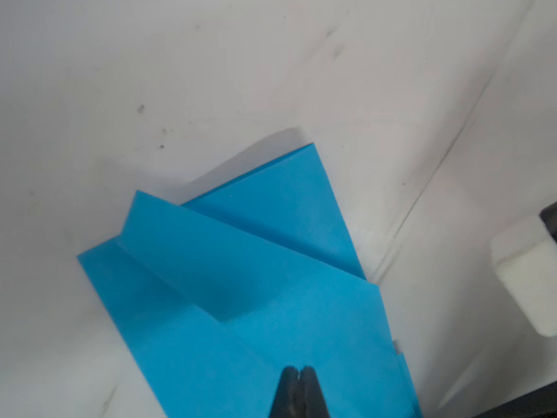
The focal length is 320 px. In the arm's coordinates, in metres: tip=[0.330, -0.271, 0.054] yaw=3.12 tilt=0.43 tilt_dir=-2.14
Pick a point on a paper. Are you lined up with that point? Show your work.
Paper: at (241, 303)
Going straight down, the gripper lands at: (272, 325)
Error right in the picture: about -0.012 m
Error up in the picture: about 0.011 m
Picture right, in the arm's axes = (cos(yaw), sin(yaw)) = (cos(3.12), sin(3.12)) = (-1.000, 0.022)
Picture up, in the arm's axes = (-sin(yaw), cos(yaw)) = (-0.022, -1.000)
Move = error right * picture right + error up * picture up = -0.012 * (-1.000, 0.022) + 0.011 * (-0.022, -1.000) = (0.012, -0.011) m
Goal = tip + move = (0.330, -0.271) + (0.012, -0.011) = (0.342, -0.282) m
Distance to move = sqrt(0.012^2 + (-0.011)^2) = 0.016 m
Lined up (within 0.02 m)? 0.016 < 0.02, so yes
